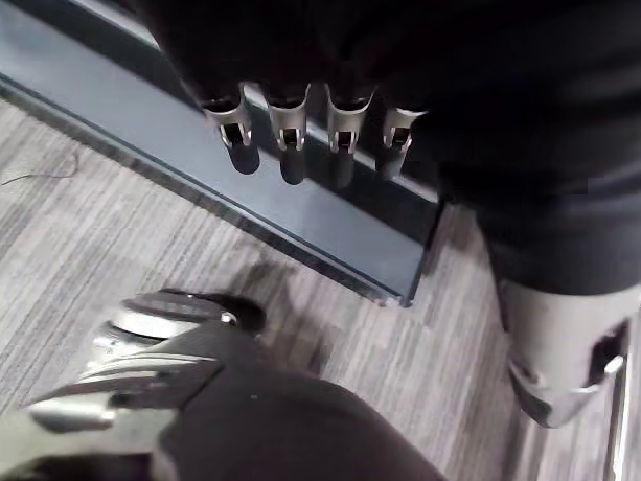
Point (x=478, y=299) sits 692 millimeters from the camera.
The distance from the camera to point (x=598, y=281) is 78 millimeters.
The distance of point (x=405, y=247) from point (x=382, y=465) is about 415 millimeters.
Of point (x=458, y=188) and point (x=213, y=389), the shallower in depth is point (x=458, y=188).
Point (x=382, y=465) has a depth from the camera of 122 millimeters.
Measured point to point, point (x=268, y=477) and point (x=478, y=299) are 697 millimeters apart.
